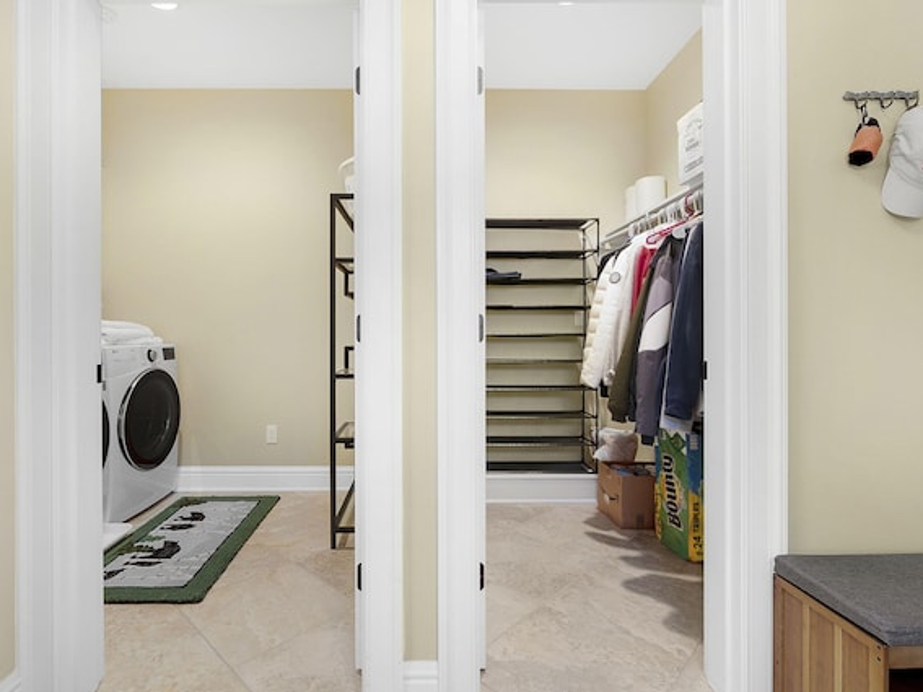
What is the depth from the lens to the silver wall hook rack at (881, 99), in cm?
131.8
